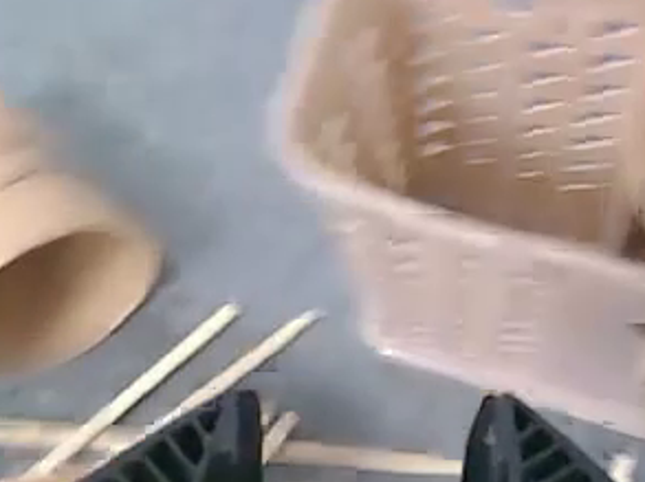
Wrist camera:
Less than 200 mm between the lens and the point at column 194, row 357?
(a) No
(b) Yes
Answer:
a
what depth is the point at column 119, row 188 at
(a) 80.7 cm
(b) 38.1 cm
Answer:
b
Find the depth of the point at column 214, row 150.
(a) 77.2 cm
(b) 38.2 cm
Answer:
b
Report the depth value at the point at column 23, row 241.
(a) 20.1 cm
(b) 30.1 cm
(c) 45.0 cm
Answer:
b
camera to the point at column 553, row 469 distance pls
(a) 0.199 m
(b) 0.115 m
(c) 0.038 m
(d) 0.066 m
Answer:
b
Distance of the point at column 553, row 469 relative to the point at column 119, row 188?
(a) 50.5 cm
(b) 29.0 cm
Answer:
b
